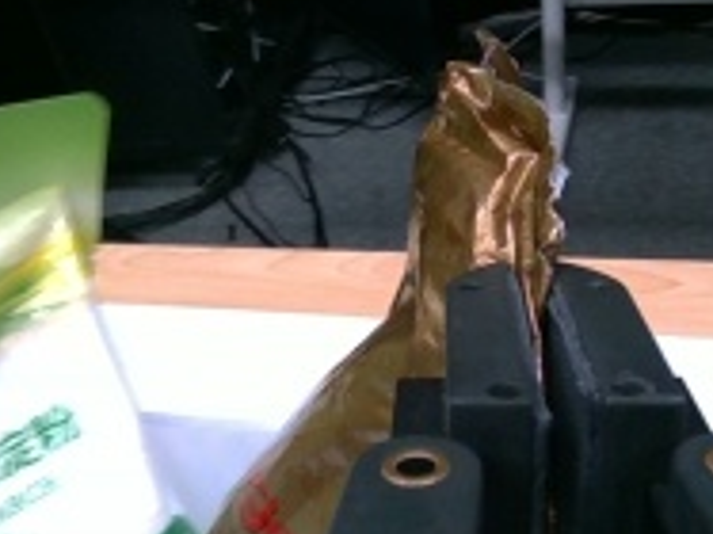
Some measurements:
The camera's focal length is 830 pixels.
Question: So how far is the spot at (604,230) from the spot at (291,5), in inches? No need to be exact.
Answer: 40 inches.

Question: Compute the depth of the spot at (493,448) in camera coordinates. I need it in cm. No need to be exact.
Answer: 8 centimetres.

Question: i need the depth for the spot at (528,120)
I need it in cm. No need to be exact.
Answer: 13 centimetres.

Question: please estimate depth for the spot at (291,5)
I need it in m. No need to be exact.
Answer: 2.04 metres.

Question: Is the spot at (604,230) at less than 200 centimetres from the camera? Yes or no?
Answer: Yes.

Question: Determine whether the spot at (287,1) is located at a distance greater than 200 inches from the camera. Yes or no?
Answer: No.

